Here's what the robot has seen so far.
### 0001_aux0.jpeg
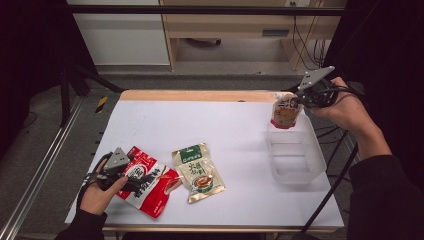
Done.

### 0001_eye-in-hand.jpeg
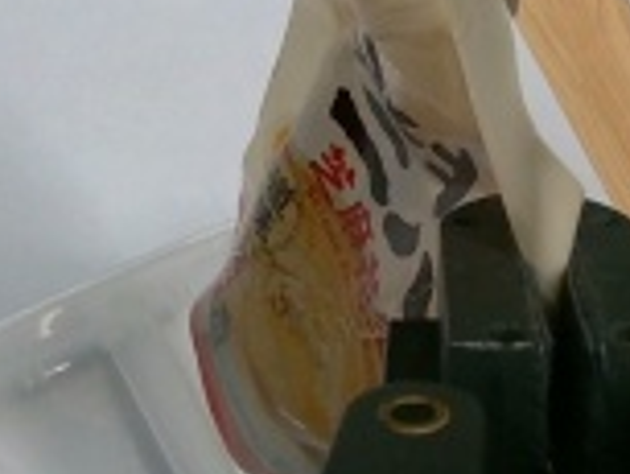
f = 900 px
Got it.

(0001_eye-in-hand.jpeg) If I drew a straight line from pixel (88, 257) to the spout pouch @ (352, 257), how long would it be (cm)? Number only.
18.3
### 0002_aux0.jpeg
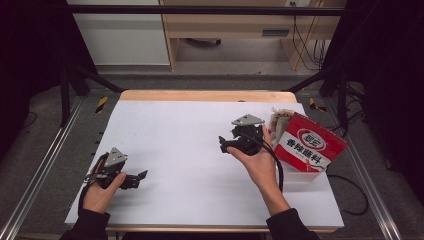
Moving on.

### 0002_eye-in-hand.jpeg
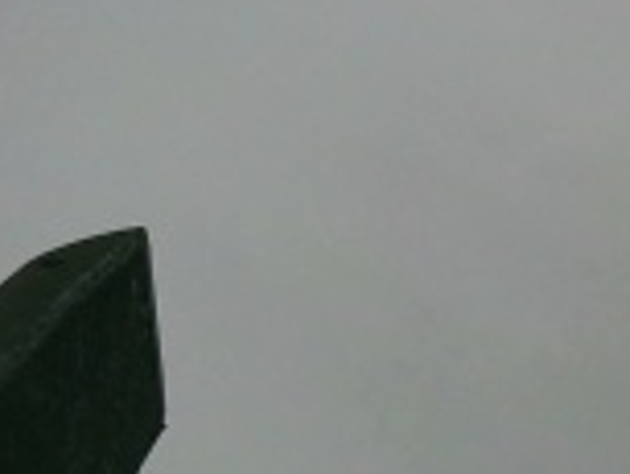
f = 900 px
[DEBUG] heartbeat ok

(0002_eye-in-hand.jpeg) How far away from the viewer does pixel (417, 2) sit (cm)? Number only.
32.5
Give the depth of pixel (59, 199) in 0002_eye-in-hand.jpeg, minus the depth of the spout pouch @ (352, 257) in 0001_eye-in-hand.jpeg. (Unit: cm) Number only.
13.8
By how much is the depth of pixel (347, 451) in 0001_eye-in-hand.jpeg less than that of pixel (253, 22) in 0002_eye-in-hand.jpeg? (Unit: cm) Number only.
25.4
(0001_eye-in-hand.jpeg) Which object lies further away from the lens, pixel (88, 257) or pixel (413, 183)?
pixel (88, 257)
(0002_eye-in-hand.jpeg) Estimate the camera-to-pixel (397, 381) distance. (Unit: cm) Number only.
23.8
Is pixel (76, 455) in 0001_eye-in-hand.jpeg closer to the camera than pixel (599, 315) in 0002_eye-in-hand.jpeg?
No.
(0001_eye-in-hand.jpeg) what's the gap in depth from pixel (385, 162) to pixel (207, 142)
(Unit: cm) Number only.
20.9
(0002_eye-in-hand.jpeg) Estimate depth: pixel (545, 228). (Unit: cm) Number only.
26.4
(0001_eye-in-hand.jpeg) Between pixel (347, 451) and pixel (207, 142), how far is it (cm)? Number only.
27.0
